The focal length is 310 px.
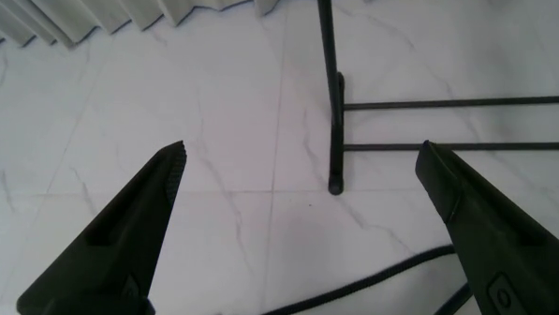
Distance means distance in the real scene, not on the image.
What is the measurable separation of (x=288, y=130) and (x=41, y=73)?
1.167 metres

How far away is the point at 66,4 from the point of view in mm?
1237

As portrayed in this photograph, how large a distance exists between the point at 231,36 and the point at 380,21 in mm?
557

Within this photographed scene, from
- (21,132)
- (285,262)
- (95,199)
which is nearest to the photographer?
(285,262)

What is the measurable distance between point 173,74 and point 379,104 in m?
0.760

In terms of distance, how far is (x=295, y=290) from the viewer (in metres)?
0.733

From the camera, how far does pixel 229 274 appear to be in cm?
77.9

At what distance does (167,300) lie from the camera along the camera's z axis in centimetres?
77.5

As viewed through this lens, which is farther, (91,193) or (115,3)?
(115,3)

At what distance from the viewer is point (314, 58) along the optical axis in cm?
105.9

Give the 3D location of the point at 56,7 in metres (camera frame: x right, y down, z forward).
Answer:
(-0.914, -0.618, 1.228)

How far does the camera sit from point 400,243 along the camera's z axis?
2.421 ft

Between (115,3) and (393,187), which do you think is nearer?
(393,187)

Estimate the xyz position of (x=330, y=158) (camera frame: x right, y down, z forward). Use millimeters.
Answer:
(140, 4, 840)

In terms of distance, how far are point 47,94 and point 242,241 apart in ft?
3.547

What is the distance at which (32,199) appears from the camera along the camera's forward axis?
1011mm

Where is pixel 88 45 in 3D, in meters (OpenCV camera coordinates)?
(-0.850, -0.499, 1.335)

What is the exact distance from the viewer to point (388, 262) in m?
0.724

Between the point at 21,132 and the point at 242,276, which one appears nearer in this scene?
the point at 242,276

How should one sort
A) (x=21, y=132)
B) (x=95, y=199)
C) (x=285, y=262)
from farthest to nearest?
(x=21, y=132) > (x=95, y=199) > (x=285, y=262)

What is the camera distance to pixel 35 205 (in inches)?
39.18

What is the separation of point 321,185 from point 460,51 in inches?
24.52

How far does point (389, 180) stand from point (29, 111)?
4.585 feet
